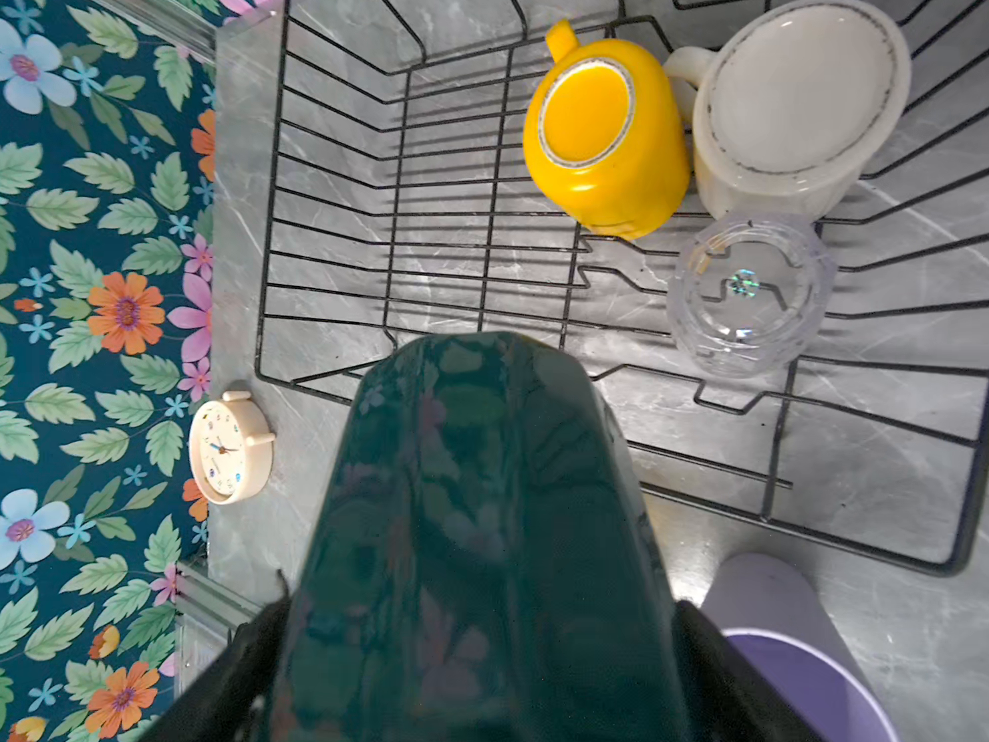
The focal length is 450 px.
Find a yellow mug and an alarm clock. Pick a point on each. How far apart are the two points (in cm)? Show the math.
Yellow mug: at (603, 146), depth ≈ 22.7 cm
Alarm clock: at (229, 441), depth ≈ 56.6 cm
Offset across the image ≈ 42.1 cm
Depth offset = 56.6 - 22.7 = 33.9 cm
Total distance = √(offset across the image² + depth offset²) = √(42.1² + 33.9²) = 54.1 cm
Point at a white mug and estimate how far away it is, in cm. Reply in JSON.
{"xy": [795, 104], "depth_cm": 20.2}
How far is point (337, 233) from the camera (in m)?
0.505
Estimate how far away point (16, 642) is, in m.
0.547
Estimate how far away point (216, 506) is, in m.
0.638
